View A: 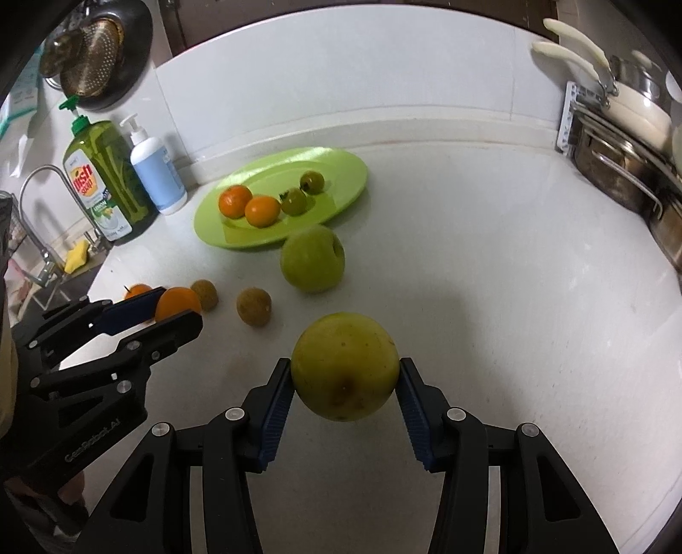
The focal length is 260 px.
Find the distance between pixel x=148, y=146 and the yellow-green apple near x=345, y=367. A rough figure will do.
roughly 16 in
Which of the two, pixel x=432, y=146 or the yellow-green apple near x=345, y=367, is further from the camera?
pixel x=432, y=146
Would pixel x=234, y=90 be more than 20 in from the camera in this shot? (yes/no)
no
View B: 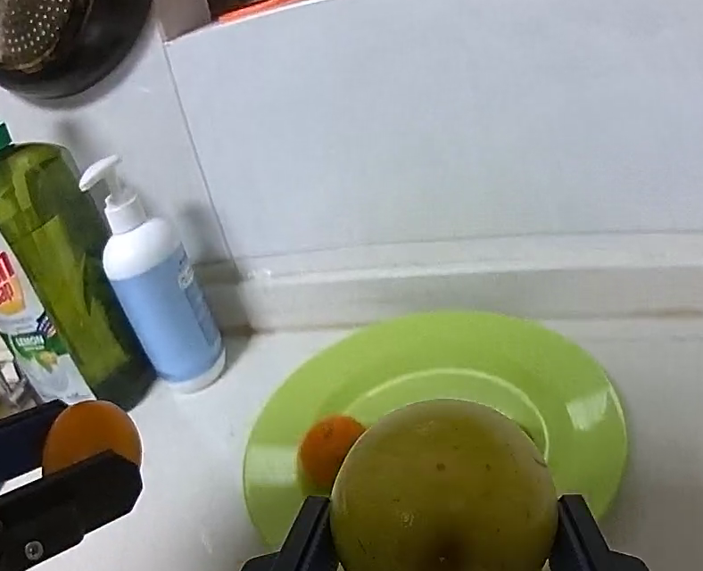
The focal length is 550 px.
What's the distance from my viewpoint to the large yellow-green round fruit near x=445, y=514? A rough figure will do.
roughly 3 in
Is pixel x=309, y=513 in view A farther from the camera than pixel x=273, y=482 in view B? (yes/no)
no
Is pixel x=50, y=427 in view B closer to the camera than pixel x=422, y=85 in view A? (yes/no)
yes
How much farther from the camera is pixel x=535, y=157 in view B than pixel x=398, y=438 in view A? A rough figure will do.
8 in
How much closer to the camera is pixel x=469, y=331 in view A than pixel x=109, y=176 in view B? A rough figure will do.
7 in
